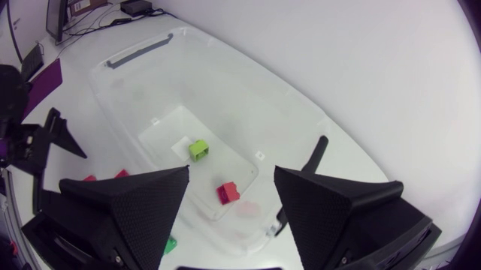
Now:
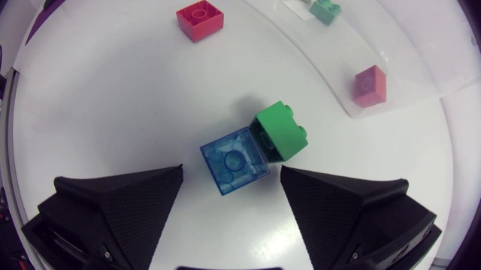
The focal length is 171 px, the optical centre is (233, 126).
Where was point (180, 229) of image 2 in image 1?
out of view
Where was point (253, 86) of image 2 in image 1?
hidden
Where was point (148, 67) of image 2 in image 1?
hidden
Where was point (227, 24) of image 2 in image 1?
hidden
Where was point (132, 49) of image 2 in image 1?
hidden
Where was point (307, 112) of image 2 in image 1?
[184, 225]
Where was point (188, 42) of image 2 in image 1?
hidden
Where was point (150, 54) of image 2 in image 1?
hidden
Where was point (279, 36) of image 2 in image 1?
hidden
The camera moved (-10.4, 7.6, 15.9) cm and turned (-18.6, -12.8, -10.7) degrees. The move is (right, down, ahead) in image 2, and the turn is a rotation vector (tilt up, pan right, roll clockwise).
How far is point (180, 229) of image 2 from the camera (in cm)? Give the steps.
Same point in image 1: out of view, so can't triangulate
Depth ~ 10.5 cm
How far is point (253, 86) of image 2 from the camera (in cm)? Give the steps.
Same point in image 1: hidden, so can't triangulate
Depth ~ 13.5 cm
